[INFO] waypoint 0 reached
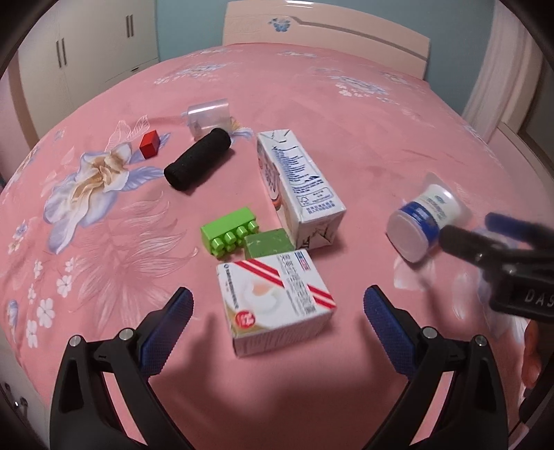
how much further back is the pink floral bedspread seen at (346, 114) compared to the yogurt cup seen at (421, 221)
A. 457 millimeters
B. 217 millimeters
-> B.
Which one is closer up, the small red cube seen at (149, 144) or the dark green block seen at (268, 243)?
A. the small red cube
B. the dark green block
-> B.
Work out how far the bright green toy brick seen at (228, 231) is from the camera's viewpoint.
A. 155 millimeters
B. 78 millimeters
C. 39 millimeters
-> A.
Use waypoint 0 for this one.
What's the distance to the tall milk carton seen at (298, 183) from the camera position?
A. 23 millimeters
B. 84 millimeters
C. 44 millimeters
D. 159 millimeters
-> D.
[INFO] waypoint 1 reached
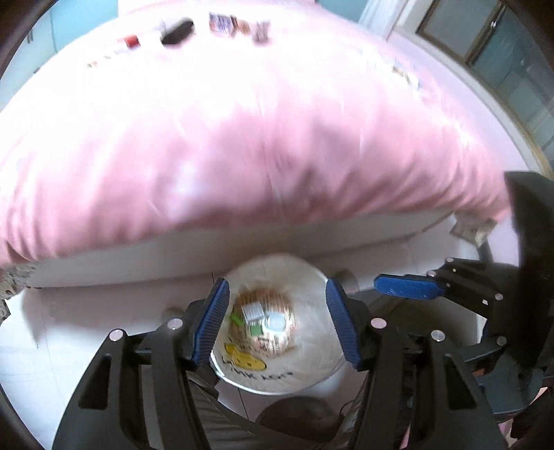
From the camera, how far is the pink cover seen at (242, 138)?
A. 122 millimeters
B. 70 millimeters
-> A.
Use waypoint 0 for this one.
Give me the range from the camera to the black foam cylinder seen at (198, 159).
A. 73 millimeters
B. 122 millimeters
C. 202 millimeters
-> C.
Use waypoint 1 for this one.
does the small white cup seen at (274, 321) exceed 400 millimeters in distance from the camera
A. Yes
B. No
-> A.
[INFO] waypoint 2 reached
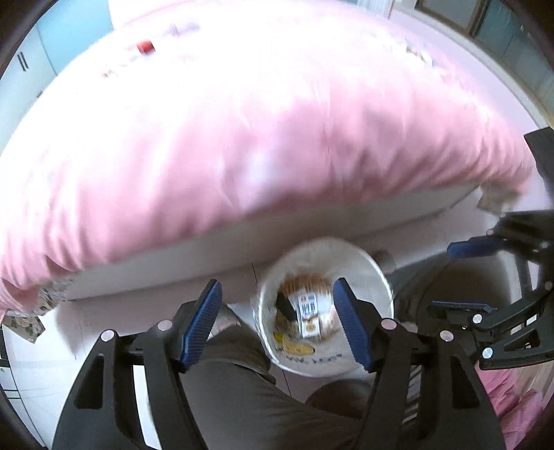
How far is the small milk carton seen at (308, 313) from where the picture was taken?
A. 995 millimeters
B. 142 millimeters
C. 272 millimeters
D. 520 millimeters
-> D.
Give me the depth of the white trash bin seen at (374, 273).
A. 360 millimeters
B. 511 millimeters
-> A.
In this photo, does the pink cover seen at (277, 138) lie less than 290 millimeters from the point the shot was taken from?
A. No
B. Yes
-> B.
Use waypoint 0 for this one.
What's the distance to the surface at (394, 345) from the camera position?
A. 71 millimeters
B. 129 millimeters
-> A.
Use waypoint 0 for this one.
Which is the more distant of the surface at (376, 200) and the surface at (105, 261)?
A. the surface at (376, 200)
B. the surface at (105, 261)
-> A.
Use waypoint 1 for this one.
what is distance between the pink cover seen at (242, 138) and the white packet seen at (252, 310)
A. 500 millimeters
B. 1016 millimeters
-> A.
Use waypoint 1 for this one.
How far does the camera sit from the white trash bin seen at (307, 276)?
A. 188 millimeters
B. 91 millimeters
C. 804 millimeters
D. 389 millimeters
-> D.
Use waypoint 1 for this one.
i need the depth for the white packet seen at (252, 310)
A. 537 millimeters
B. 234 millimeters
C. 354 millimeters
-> A.
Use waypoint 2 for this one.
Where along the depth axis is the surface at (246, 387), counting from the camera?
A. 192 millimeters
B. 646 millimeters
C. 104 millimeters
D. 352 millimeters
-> A.
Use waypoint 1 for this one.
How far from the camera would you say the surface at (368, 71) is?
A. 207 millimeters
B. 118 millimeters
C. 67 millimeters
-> A.
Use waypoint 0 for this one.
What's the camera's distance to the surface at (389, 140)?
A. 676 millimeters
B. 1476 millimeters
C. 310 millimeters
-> C.
